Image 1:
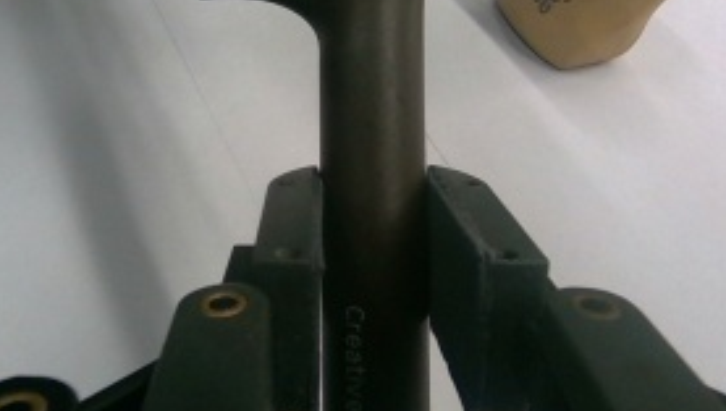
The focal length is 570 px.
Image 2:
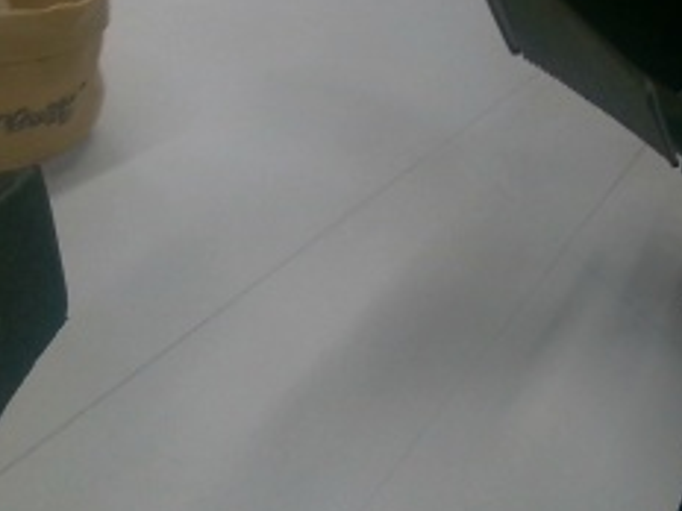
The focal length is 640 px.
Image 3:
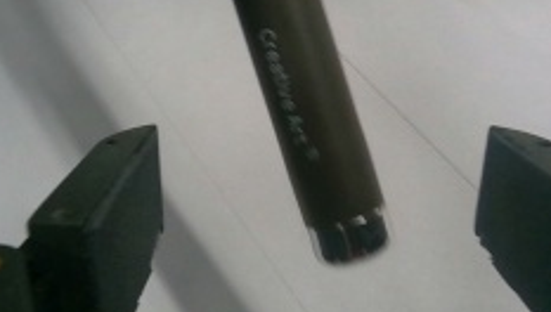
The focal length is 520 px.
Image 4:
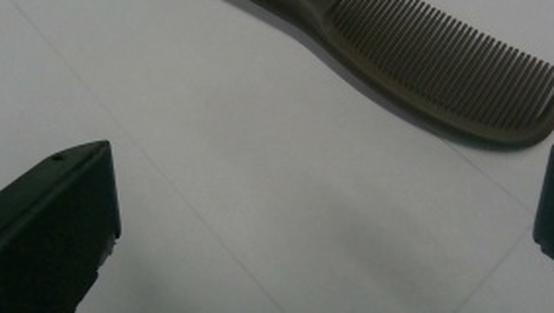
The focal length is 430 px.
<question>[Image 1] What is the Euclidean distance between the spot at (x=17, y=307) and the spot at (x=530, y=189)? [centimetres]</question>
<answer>They're about 21.8cm apart.</answer>
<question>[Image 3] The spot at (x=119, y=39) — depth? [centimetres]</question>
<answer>Maybe 26.0cm.</answer>
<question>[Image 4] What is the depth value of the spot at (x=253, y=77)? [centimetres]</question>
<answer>About 19.2cm from the camera.</answer>
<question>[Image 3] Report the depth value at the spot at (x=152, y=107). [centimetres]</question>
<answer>I'd say 23.9cm.</answer>
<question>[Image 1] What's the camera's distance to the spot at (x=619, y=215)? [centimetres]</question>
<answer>That's 27.7cm.</answer>
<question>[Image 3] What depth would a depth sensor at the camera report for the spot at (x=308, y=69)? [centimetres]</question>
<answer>About 10.1cm from the camera.</answer>
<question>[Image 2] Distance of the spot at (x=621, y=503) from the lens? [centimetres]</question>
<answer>Depth: 27.7cm.</answer>
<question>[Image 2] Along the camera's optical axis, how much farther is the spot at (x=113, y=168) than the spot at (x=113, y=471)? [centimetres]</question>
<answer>Approximately 6.9cm.</answer>
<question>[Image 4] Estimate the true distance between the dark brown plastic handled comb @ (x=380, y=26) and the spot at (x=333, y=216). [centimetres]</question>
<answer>8.6cm</answer>
